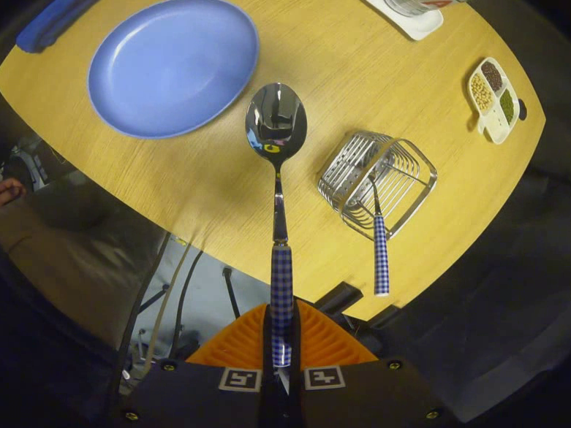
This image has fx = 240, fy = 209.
A straight line from pixel x=319, y=287 to the blue plate seen at x=173, y=66 would be 41.7 cm long.
A straight line from pixel x=235, y=138 to pixel x=286, y=35 would be 15.9 cm long.
A straight line from pixel x=487, y=182 to pixel x=265, y=262 would be 44.3 cm long.
A straight line from pixel x=121, y=97 to pixel x=99, y=287 would be 30.7 cm long.
